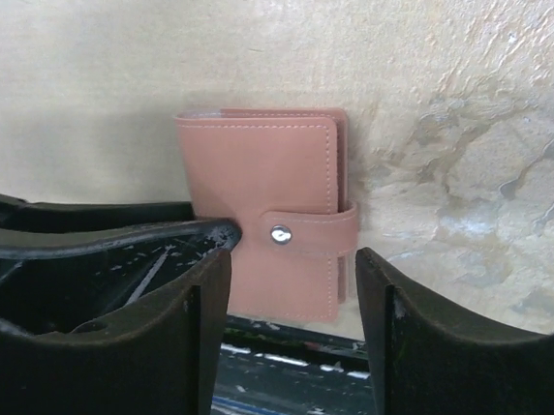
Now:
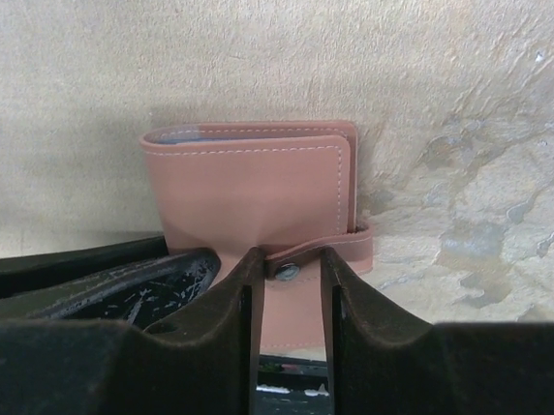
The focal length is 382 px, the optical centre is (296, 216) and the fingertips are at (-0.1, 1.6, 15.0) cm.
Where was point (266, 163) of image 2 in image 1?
[269, 138]
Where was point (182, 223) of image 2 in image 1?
[205, 188]
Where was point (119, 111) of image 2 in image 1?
[168, 97]
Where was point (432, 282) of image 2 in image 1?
[433, 259]
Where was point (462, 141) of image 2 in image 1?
[448, 119]
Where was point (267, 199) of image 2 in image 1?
[271, 172]
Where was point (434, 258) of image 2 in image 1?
[432, 234]
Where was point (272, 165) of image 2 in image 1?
[273, 141]
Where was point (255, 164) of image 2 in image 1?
[259, 139]
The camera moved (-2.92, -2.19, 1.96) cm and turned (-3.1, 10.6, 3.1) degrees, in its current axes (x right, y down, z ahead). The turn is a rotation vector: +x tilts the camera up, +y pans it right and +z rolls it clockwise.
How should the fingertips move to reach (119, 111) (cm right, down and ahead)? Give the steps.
In image 1: (168, 97)
Lens distortion: small
With the camera's turn undone = (168, 97) rotated by (3.1, -10.6, -3.1) degrees = (72, 72)
Disparity in x = 72 - 119 = -47 px
Pixels from centre = 72 - 296 = -224 px
Depth = (focal length · move right - pixels from centre · move ahead) / disparity = (382 · (-2.92) - (-224) · 1.96) / (-47) = (-1115.44 - (-439.04)) / (-47) = -676.4 / (-47) = 14.4 cm
Right of the camera = (x - centre x) · depth / focal length = (119 - 296) · 14.4 / 382 = -6.7 cm
Down from the camera = (y - centre y) · depth / focal length = (111 - 216) · 14.4 / 382 = -4.0 cm
From the fingertips = (right, down, depth) - fingertips = (-6.7, -4.0, 14.4) - (-0.1, 1.6, 15.0) = (-6.6, -5.6, -0.6) cm
Is that point where the fingertips would close? no
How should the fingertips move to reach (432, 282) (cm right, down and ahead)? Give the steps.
In image 1: (433, 259)
Lens distortion: small
With the camera's turn undone = (433, 259) rotated by (3.1, -10.6, -3.1) degrees = (358, 231)
Disparity in x = 358 - 432 = -74 px
Pixels from centre = 358 - 296 = 62 px
Depth = (focal length · move right - pixels from centre · move ahead) / disparity = (382 · (-2.92) - 62 · 1.96) / (-74) = (-1115.44 - 121.52) / (-74) = -1236.96 / (-74) = 16.7 cm
Right of the camera = (x - centre x) · depth / focal length = (432 - 296) · 16.7 / 382 = 5.9 cm
Down from the camera = (y - centre y) · depth / focal length = (282 - 216) · 16.7 / 382 = 2.9 cm
From the fingertips = (right, down, depth) - fingertips = (5.9, 2.9, 16.7) - (-0.1, 1.6, 15.0) = (6.0, 1.3, 1.7) cm
Is that point where the fingertips would close? no
